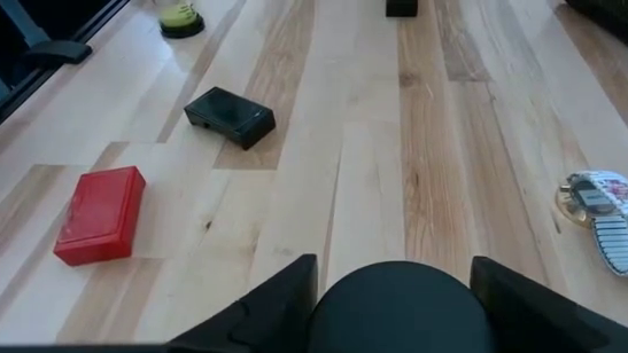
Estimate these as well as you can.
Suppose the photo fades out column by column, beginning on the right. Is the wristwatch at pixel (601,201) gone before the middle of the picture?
yes
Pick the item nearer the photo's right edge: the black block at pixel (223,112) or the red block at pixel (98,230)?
the black block
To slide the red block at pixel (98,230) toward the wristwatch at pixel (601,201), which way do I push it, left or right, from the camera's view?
right
